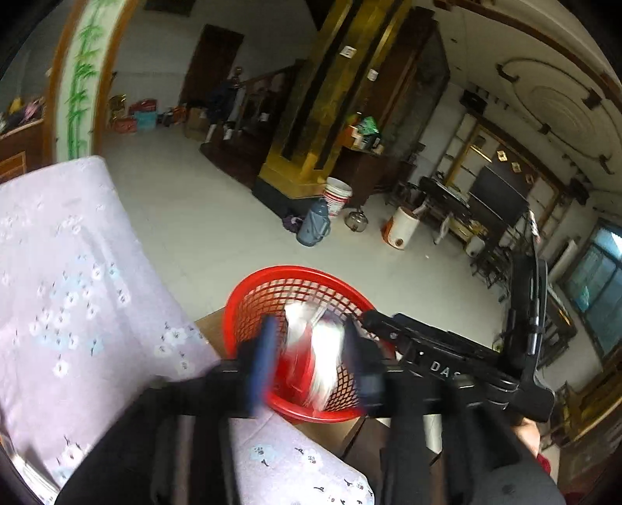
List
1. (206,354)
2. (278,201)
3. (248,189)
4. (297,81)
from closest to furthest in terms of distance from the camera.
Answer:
(206,354), (297,81), (278,201), (248,189)

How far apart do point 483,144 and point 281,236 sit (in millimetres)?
4497

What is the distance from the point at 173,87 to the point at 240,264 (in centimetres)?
406.9

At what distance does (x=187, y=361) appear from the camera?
7.61 inches

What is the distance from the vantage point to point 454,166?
153.96 inches

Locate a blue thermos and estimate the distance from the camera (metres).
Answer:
(313, 225), 1.767 metres

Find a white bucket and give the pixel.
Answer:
(337, 196)

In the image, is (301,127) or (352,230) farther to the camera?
(352,230)

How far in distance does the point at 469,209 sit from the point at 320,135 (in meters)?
2.310

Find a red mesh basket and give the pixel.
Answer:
(296, 272)

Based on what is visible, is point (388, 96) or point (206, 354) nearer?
point (206, 354)

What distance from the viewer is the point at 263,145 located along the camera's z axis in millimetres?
2482

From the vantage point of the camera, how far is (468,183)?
151.41 inches

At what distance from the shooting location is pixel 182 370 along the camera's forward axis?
184 mm

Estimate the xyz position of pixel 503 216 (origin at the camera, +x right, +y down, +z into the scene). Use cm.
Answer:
(365.1, -80.1, 336.4)

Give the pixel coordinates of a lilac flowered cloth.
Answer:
[58,272]

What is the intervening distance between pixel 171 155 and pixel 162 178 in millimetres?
689

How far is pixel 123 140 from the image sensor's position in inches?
89.02

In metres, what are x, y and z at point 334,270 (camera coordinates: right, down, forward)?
(0.180, 0.089, 1.776)

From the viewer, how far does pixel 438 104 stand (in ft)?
11.754

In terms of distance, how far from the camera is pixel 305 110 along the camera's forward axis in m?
1.637
